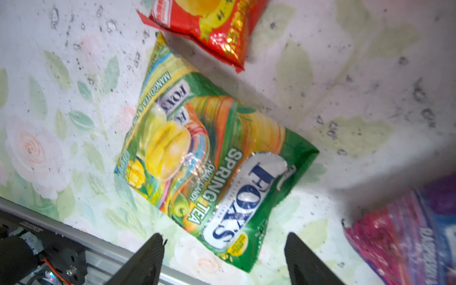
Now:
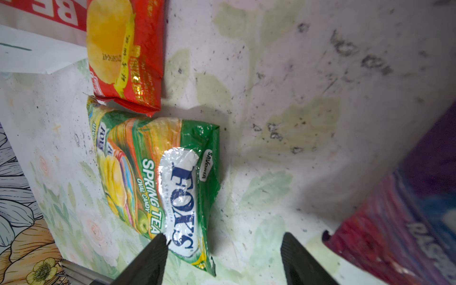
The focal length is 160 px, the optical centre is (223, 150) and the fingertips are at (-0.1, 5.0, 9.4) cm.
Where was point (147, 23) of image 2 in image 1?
out of view
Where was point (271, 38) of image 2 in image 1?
[376, 53]
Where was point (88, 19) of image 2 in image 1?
out of view
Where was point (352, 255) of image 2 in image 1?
[363, 239]
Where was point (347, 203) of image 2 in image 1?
[355, 203]
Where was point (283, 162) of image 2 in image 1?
[326, 157]
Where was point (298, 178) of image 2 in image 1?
[330, 173]
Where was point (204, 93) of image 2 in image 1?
[286, 64]
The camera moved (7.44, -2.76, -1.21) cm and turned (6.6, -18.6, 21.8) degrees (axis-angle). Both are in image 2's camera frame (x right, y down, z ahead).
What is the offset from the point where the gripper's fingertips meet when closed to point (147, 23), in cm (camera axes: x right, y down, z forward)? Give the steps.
In image 1: out of view, so can't triangulate
Depth ≈ 11.2 cm
Right of the camera ≈ -5.3 cm
Down from the camera ≈ -8.4 cm
From the fingertips = (right, down, depth) - fingertips = (-5.3, -8.4, 11.2) - (-0.1, 5.0, 9.4) = (-5.2, -13.4, 1.8) cm
Between the fingers? no
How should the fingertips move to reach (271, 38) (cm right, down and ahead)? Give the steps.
In image 1: (376, 53)
Lens distortion: small
Corrected for the turn = (376, 53) rotated by (-6.6, 18.6, -21.8) degrees = (423, -32)
Shift in x = 423 - 271 = 152 px
Pixels from centre = 423 - 223 = 200 px
Depth = (focal length · move right - pixels from centre · move ahead) / shift = (160 · 7.44 - 200 · (-1.21)) / 152 = (1190.4 - (-242)) / 152 = 1432.4 / 152 = 9.4 cm
Right of the camera ≈ 2.8 cm
Down from the camera ≈ -6.2 cm
From the fingertips = (right, down, depth) - fingertips = (2.8, -6.2, 9.4) - (-0.1, 5.0, 9.4) = (2.9, -11.2, 0.0) cm
Between the fingers? no
